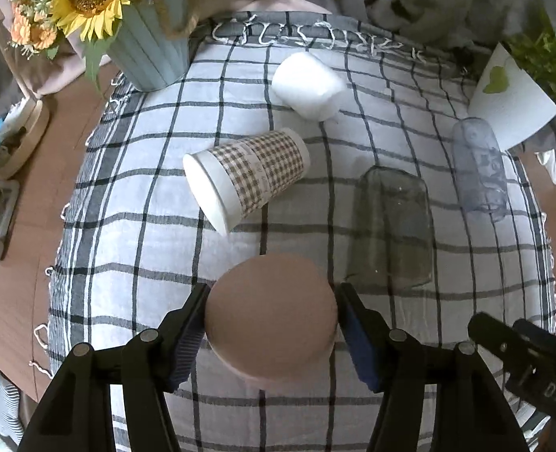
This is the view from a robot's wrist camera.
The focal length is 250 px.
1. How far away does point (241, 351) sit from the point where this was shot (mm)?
~88 millimeters.
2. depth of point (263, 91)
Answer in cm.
~28.5 centimeters.
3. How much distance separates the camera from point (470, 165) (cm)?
~22.0 centimeters.
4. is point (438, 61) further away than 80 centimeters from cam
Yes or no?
No.
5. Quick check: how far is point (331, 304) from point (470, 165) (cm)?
~25.9 centimeters.
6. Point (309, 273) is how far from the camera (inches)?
~4.2 inches.
